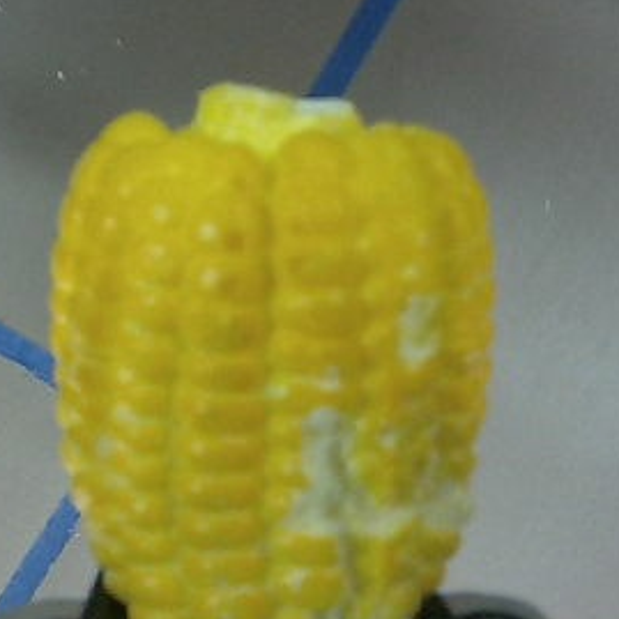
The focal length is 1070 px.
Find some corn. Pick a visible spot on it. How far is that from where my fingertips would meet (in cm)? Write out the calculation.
Where the fingertips would meet: at (243, 550), depth ≈ 16.0 cm
Corn: at (274, 265), depth ≈ 10.7 cm
Forward = object depth - fingertip depth = 10.7 - 16.0 = -5.3 cm
Right of the fingertips ≈ -0.1 cm
Down from the fingertips ≈ -4.8 cm
Distance = √(forward² + right² + down²) = √((-5.3)² + (-0.1)² + (-4.8)²) = 7.2 cm
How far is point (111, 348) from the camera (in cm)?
11.2
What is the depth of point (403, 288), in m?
0.106
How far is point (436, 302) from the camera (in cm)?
10.8
